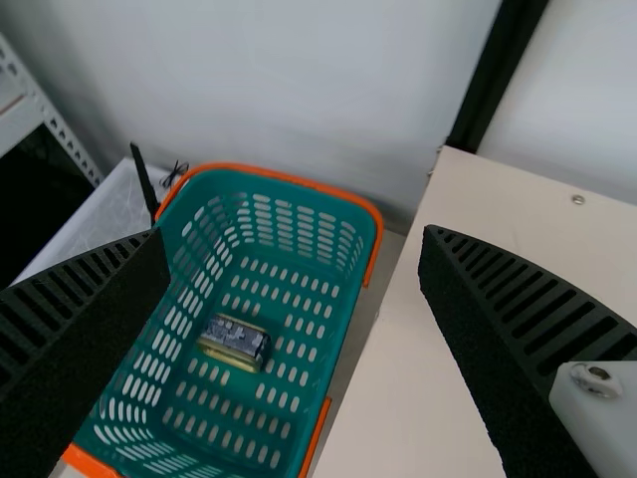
Question: If you stretched a string from the teal basket at (347, 213) straight to the can at (234, 344), how long would it be?
[A] 46.5 cm [B] 24.0 cm
Answer: [B]

Question: Is the can at (234, 344) nearer the camera than point (558, 119) is?
[A] Yes [B] No
Answer: [B]

Question: Tell me how far into the scene point (592, 57) sits, measured from the camera.
[A] 38.3 cm [B] 55.9 cm
Answer: [A]

Question: Tell which is farther away: point (126, 257) or the teal basket at (347, 213).
[A] point (126, 257) [B] the teal basket at (347, 213)
Answer: [B]

Question: How far into the scene is point (331, 287), counting from the camera?
[A] 64.1 cm [B] 115.2 cm
Answer: [A]

